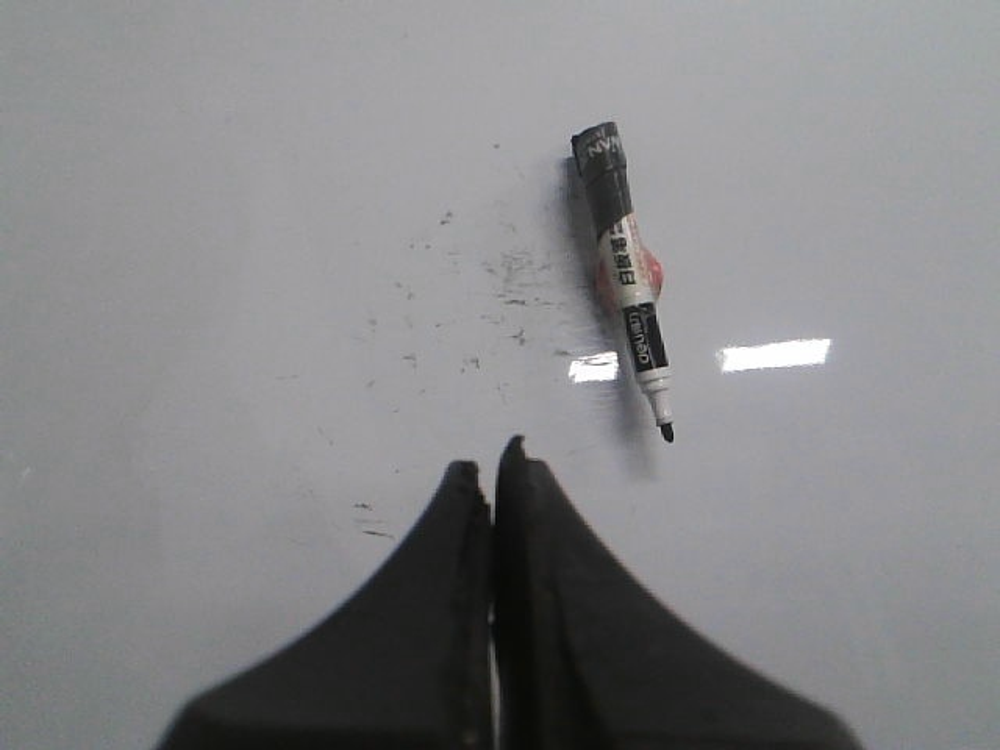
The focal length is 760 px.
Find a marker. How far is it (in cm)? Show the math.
Location: (599, 152)
Edges: (592, 127), (672, 441)
Size in the image = √((672 − 592)² + (441 − 127)²) = 324 px
True size ≈ 13.7 cm
Distance from the camera = focal length × true size ÷ size in the image = 760 × 13.7 ÷ 324 = 32.1 cm
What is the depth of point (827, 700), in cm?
33.0
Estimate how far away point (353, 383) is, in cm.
34.4
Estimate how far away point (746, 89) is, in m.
0.361
